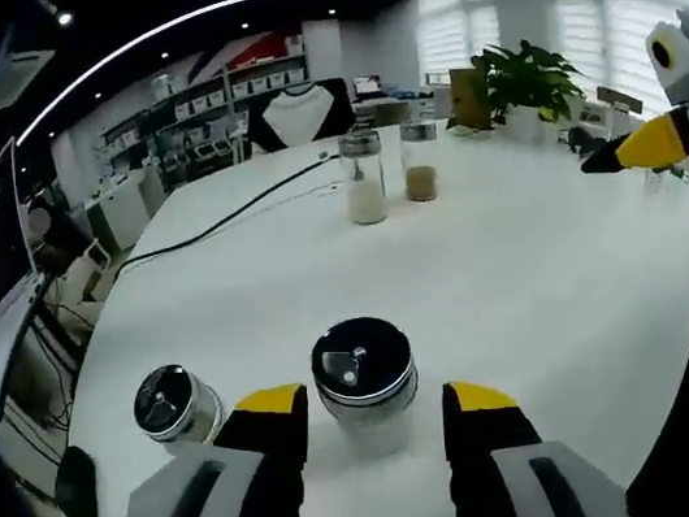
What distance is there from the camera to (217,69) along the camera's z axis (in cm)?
355.6

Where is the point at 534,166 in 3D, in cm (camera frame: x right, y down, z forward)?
(43.9, -22.3, 50.4)

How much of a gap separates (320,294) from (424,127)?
27.1 centimetres

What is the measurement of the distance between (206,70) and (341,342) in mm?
5344

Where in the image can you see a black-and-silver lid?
[363,376]

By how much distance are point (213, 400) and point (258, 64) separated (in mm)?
5094

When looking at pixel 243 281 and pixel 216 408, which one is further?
pixel 243 281

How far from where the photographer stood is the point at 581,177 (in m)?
0.440

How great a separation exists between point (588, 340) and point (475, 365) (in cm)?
11.3

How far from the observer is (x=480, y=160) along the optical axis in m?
0.563

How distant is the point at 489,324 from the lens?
0.672ft

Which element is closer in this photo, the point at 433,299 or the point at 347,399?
the point at 347,399

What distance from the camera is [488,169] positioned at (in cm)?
50.6

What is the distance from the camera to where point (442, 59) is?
2818 mm

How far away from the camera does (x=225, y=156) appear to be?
3.661 m

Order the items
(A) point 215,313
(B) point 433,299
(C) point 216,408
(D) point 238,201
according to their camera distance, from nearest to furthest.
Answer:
1. (C) point 216,408
2. (B) point 433,299
3. (A) point 215,313
4. (D) point 238,201

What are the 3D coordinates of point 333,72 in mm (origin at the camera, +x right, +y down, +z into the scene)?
(-295, -3260, 4000)

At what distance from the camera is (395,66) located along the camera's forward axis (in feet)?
12.406
